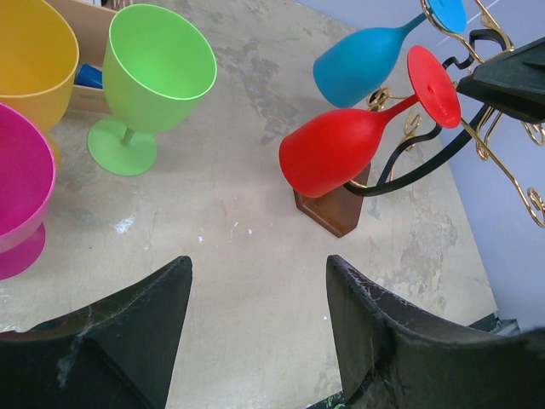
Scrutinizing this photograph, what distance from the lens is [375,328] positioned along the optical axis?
0.079 meters

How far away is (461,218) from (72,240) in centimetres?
79.9

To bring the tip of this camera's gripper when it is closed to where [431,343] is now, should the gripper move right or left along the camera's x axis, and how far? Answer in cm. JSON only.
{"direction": "right", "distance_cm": 3.3}

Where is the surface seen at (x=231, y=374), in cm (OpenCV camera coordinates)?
(-5.1, 18.8, 37.1)

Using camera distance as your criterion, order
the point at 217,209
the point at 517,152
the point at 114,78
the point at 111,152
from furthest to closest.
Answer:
the point at 517,152
the point at 217,209
the point at 111,152
the point at 114,78

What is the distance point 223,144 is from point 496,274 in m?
0.737

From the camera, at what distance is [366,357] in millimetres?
86

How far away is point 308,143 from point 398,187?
0.452 feet

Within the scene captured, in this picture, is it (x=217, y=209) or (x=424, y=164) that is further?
(x=217, y=209)

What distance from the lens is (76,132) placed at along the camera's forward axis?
35.4cm

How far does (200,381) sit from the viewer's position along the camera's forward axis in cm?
35.1

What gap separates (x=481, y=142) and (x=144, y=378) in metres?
0.340

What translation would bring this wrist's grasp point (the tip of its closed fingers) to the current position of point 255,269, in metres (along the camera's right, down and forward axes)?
(-0.020, 0.056, 0.281)

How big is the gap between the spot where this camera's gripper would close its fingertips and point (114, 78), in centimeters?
18.6

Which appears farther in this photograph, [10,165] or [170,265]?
[10,165]

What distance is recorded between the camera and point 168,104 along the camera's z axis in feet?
0.816

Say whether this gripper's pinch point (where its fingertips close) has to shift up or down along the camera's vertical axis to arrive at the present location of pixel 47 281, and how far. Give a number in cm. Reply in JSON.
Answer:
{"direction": "down", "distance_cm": 4.3}

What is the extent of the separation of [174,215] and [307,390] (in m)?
0.277

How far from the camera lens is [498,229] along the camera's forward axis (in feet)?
2.585

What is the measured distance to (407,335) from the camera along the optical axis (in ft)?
0.205

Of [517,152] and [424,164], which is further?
[517,152]

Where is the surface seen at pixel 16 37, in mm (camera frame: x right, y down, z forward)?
(-182, -118, 229)

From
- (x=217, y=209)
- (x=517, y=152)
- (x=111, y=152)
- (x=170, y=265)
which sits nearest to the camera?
(x=170, y=265)

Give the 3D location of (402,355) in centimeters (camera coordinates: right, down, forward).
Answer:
(2.4, 2.9, 6.3)

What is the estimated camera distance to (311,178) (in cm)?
36.6

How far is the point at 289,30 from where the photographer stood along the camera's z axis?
2.070ft

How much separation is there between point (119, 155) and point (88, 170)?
0.036 m
